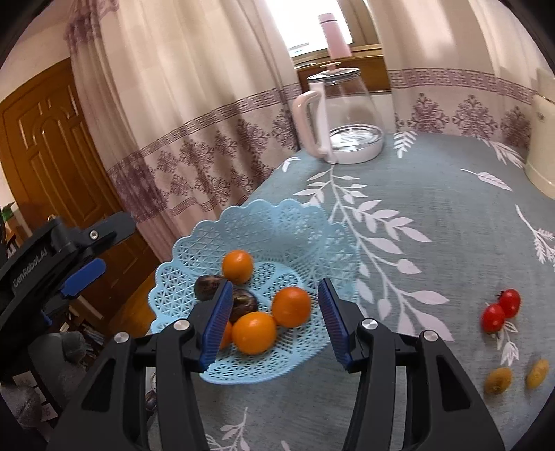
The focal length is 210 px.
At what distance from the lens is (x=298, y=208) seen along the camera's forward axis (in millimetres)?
255

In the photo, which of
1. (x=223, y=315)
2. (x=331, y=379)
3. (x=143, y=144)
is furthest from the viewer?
(x=143, y=144)

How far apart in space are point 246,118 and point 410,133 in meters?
0.496

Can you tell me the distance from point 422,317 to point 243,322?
0.540 feet

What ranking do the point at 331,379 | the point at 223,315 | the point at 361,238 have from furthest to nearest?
the point at 361,238, the point at 331,379, the point at 223,315

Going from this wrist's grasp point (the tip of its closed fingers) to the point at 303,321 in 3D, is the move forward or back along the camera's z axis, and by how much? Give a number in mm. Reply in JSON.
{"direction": "forward", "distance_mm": 47}

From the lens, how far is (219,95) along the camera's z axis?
605mm

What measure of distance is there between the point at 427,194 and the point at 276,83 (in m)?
0.517

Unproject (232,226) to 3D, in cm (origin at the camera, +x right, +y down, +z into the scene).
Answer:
(-5.7, -0.3, 28.0)

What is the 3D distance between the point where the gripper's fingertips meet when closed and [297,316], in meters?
0.062

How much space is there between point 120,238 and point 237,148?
0.672 metres

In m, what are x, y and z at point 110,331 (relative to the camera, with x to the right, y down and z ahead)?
(-1.338, 0.834, 1.194)

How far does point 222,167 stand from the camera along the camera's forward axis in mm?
817

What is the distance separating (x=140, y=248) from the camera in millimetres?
1540

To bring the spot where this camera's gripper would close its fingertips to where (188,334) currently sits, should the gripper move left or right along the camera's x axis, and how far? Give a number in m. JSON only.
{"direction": "left", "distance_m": 0.035}

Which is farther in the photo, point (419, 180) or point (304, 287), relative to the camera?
point (419, 180)

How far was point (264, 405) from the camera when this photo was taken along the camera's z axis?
13.8 cm

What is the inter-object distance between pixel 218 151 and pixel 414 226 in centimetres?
75.1

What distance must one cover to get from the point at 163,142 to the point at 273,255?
1.051 metres

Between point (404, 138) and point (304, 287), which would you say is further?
point (404, 138)

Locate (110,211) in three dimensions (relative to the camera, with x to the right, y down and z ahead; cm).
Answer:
(-129.3, -14.0, 130.2)

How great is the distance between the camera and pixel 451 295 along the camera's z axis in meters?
0.151

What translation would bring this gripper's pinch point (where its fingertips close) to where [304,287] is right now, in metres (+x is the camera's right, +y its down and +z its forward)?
(0.030, 0.027, 0.096)

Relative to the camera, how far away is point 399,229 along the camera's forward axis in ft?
0.777

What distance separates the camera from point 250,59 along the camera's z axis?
48.3 cm

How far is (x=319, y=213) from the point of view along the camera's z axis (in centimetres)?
23.5

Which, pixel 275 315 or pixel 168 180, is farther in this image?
pixel 168 180
